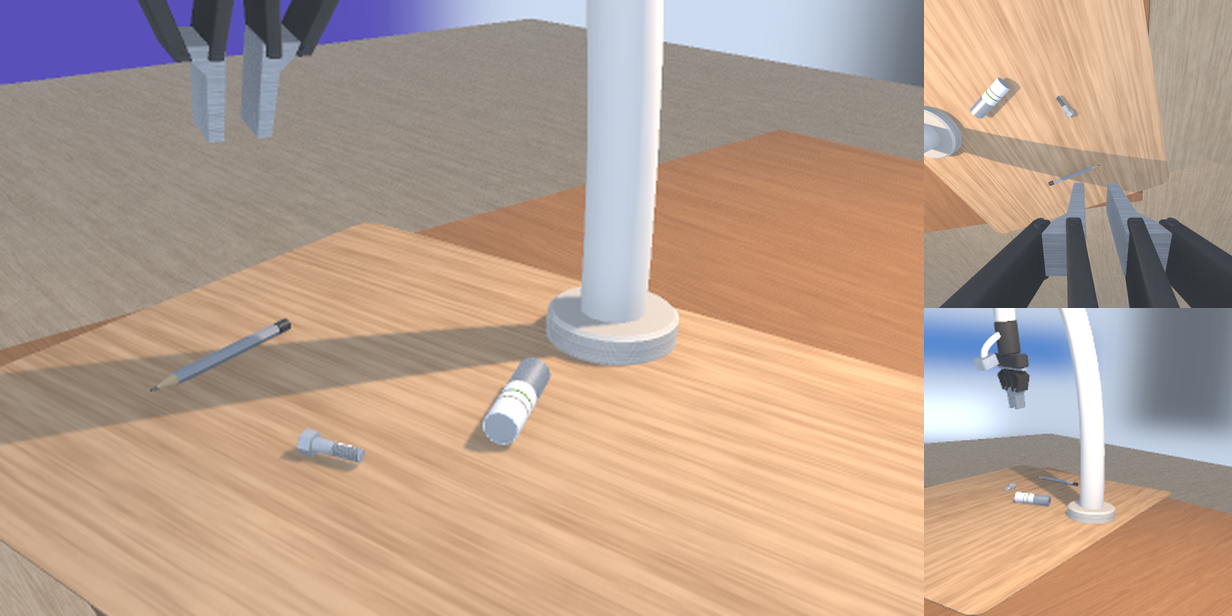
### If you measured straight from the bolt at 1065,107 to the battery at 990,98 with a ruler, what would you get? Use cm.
about 11.2 cm

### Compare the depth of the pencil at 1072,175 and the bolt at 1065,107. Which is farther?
the pencil

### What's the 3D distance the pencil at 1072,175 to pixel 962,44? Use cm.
about 26.7 cm

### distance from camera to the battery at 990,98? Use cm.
about 22.6 cm

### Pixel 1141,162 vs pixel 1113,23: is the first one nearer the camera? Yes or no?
no

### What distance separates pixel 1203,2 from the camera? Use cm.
about 72.7 cm

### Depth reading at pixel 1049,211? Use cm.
about 37.2 cm

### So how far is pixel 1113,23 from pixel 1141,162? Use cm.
about 23.7 cm

